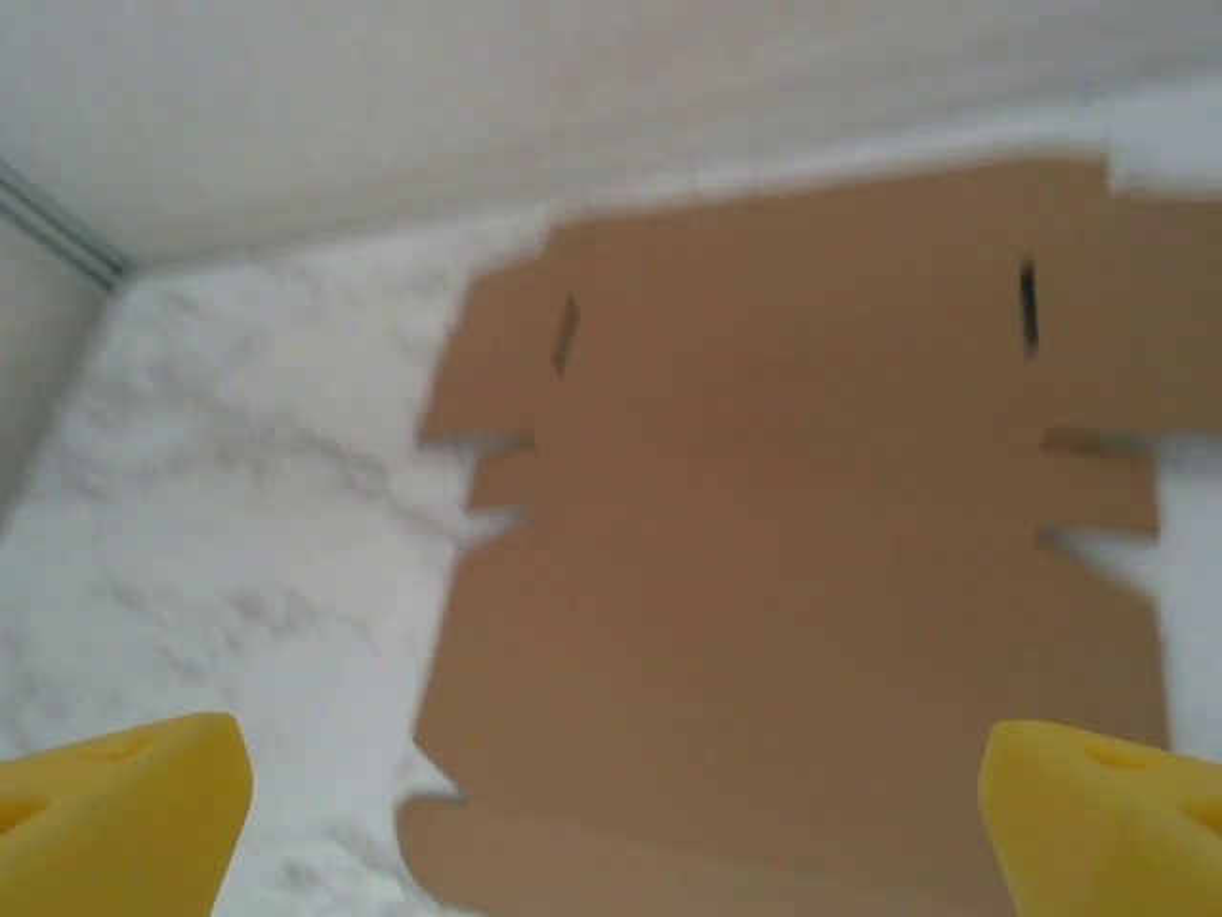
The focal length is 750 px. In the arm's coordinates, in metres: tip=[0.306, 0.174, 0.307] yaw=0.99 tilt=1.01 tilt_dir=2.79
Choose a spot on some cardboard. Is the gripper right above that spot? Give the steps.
Cardboard: pixel (812, 415)
Spot straight below the gripper: (841, 868)
Gap right in the picture ≈ 0.017 m (as if seen from straight overhead; perspective puts the point's pixel left of the landing spot)
Gap up in the picture ≈ 0.233 m
Picture right, in the arm's axes = (cos(yaw), sin(yaw)) = (cos(0.99), sin(0.99)) = (0.549, 0.836)
Picture up, in the arm's axes = (-sin(yaw), cos(yaw)) = (-0.836, 0.549)
Move = gap right × picture right + gap up × picture up = 0.017 × (0.549, 0.836) + 0.233 × (-0.836, 0.549) = (-0.185, 0.142) m
Goal = tip + move = (0.306, 0.174) + (-0.185, 0.142) = (0.121, 0.316) m
Distance to move = √((-0.185)² + 0.142²) = 0.233 m
Lined up (within 0.02 m)? 0.233 ≥ 0.02, so no
